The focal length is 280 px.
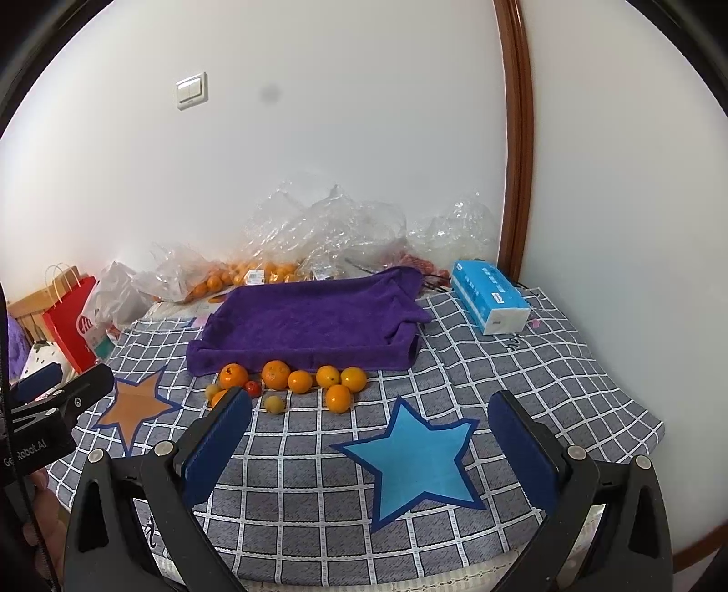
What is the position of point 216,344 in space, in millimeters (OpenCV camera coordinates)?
(-256, 58, 421)

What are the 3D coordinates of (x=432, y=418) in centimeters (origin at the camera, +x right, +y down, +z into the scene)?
(7.7, 13.1, 31.6)

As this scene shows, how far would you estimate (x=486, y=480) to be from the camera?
9.41 inches

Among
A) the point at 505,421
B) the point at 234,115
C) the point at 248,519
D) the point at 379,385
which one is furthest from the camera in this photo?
the point at 234,115

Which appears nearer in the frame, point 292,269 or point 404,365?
point 404,365

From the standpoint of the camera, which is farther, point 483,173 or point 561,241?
point 483,173

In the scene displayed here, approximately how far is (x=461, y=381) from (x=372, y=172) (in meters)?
0.493

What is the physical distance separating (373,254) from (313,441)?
0.381 m

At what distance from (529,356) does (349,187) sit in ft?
1.703

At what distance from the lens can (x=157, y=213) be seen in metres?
0.573

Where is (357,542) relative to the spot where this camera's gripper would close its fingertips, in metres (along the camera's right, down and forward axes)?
(-0.012, 0.182, 0.069)

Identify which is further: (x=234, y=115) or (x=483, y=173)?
(x=483, y=173)

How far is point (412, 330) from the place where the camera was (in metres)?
0.415

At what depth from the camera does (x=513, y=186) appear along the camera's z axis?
0.595m

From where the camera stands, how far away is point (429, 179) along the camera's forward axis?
61.4 centimetres

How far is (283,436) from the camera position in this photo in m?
0.302

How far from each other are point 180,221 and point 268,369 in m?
0.540

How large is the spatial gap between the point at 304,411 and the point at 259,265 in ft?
1.317

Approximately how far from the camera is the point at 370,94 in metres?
0.492

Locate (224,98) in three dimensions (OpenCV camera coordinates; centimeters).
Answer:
(-33.9, -49.8, 45.0)

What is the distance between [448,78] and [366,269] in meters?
0.513

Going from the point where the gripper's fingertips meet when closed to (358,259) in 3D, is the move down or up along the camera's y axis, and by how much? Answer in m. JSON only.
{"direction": "up", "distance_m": 0.142}

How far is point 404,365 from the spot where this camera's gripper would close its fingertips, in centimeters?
26.5

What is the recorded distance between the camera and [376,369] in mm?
388

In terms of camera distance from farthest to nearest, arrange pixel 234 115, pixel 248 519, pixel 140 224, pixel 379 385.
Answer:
1. pixel 140 224
2. pixel 234 115
3. pixel 379 385
4. pixel 248 519

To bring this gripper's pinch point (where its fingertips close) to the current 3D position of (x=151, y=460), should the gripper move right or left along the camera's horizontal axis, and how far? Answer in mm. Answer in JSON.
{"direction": "left", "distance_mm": 65}

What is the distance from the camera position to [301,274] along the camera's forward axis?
1.931 feet
